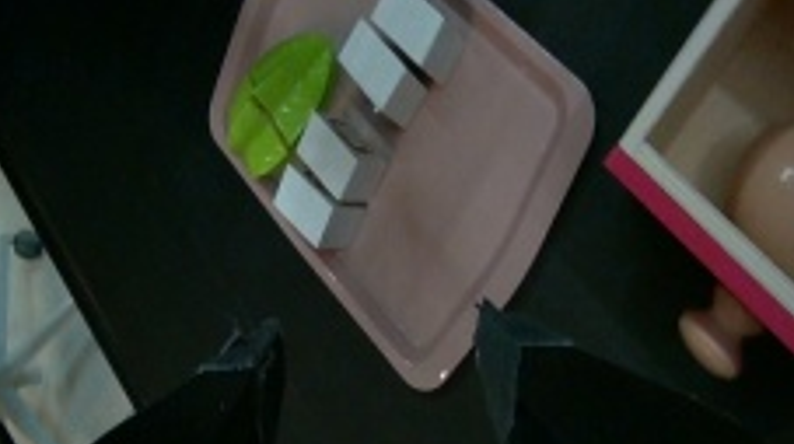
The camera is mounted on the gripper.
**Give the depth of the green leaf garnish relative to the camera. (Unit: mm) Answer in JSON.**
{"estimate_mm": 361}

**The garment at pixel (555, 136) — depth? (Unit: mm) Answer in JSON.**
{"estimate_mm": null}

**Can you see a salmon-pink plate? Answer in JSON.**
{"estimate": true}

